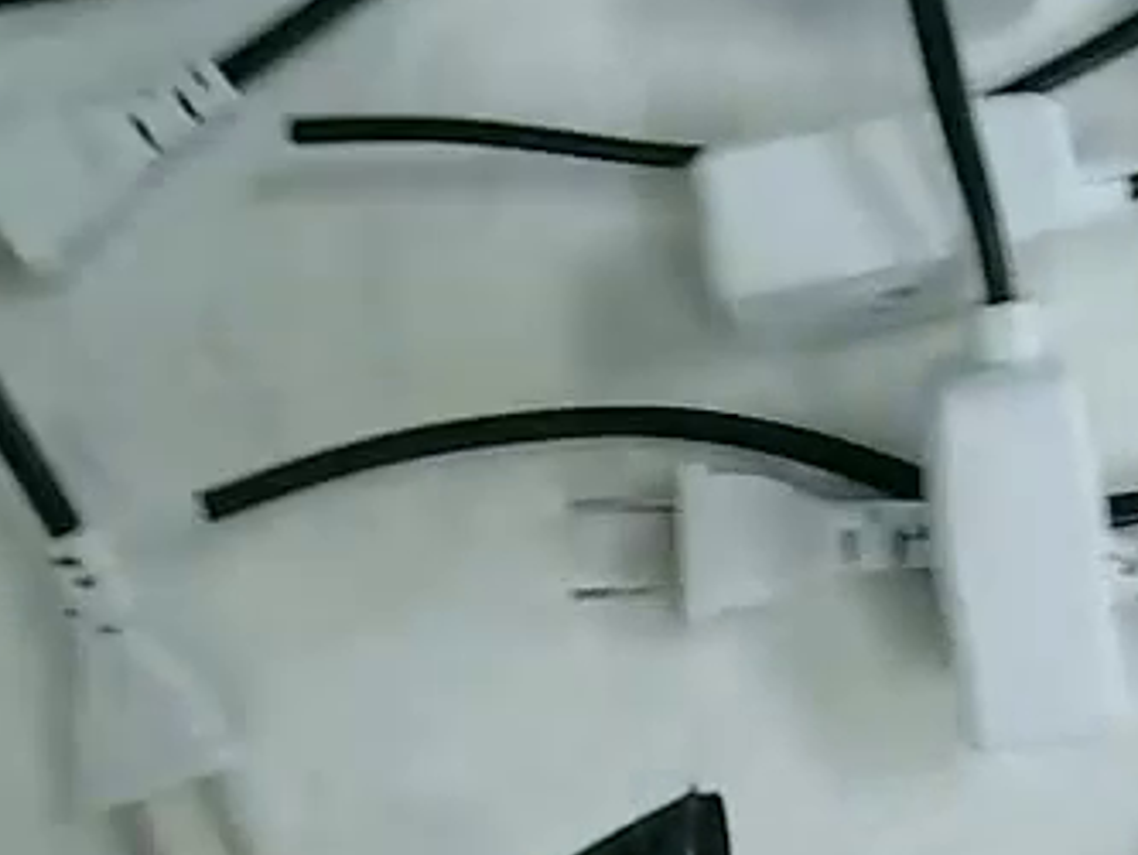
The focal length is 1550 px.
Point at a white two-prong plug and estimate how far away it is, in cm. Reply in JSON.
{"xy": [152, 726], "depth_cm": 22.2}
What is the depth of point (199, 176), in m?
0.235
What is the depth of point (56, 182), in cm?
22.8
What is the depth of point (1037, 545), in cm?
20.0
